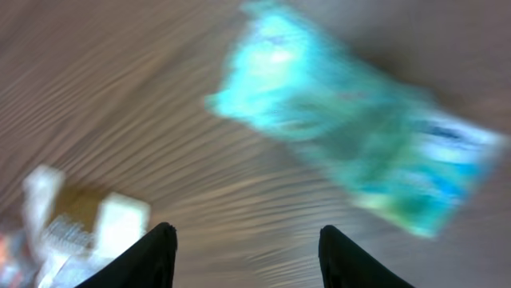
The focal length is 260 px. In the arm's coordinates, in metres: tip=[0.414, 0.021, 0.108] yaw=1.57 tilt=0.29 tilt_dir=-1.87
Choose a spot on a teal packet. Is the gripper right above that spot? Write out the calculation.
Teal packet: at (304, 93)
Going straight down, the gripper lands at: (294, 140)
Offset right in the picture ~ 0.005 m
Offset up in the picture ~ 0.037 m
Picture right, in the arm's axes = (cos(yaw), sin(yaw)) = (cos(1.57), sin(1.57)) = (0.001, 1.000)
Picture up, in the arm's axes = (-sin(yaw), cos(yaw)) = (-1.000, 0.001)
Move = offset right * picture right + offset up * picture up = 0.005 * (0.001, 1.000) + 0.037 * (-1.000, 0.001) = (-0.037, 0.005) m
New position = tip + move = (0.414, 0.021) + (-0.037, 0.005) = (0.377, 0.026) m
Length of the move = sqrt((-0.037)**2 + 0.005**2) = 0.037 m
Lined up (within 0.02 m)? 0.037 >= 0.02, so no
